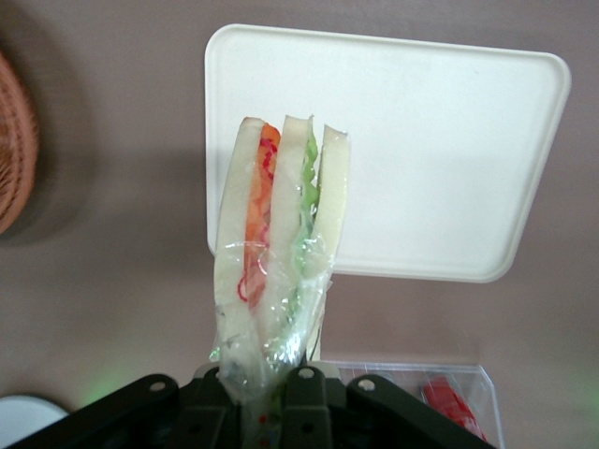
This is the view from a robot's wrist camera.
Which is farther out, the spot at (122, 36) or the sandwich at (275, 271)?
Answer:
the spot at (122, 36)
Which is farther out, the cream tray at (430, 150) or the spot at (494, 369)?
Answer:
the spot at (494, 369)
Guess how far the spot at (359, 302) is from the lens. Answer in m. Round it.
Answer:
0.49 metres
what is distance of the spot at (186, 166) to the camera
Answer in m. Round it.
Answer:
0.42 metres
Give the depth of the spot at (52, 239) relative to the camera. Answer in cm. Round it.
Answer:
45 centimetres
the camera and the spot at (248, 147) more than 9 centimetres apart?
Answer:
yes
